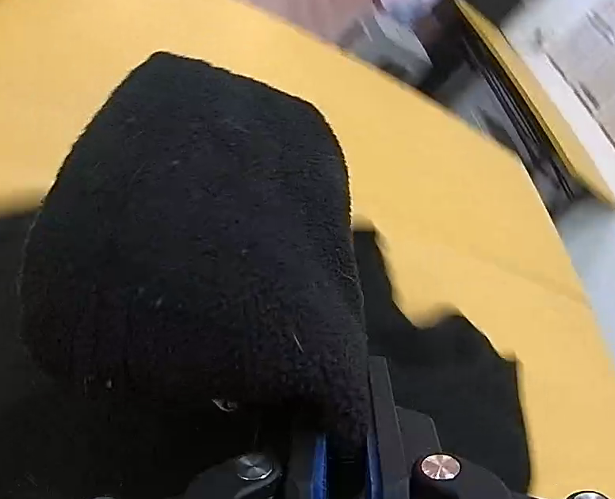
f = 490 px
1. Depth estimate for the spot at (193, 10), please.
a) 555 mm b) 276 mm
a
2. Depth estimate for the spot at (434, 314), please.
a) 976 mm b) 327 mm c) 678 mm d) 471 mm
d
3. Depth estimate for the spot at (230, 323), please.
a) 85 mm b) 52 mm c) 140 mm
a
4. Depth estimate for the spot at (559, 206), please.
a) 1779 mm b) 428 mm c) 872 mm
a
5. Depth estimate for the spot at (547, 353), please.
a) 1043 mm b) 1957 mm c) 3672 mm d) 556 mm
d
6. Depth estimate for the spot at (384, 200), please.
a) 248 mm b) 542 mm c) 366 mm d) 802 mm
b
